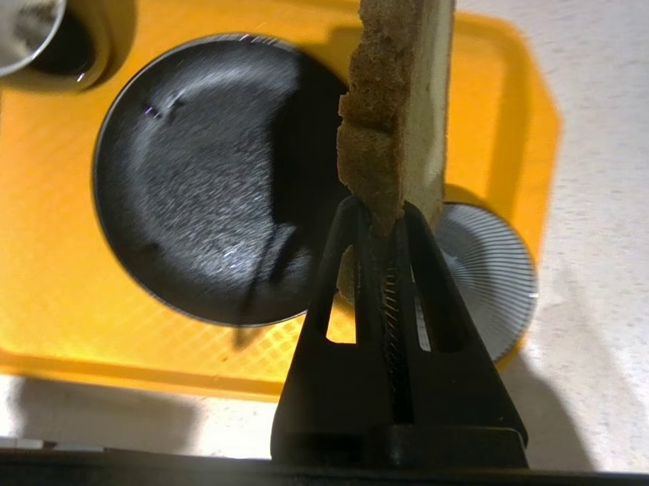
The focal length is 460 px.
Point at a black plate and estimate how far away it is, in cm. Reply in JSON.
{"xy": [204, 182], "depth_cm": 32.9}
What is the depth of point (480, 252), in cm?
32.4
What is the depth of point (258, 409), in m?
0.36
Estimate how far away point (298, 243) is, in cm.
33.7
